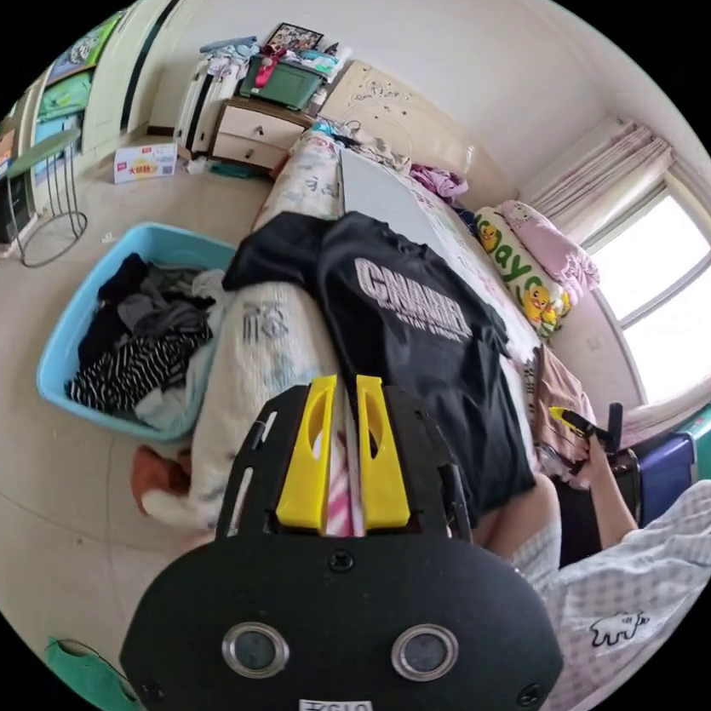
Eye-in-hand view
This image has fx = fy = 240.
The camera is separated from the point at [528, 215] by 1.28 metres.
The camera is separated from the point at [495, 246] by 1.47 metres.
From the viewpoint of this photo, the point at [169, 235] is 0.52 metres away.
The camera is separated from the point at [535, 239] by 1.22 metres.
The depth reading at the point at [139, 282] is 0.48 metres.
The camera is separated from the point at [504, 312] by 1.02 metres.
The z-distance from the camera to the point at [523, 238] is 1.32 metres.
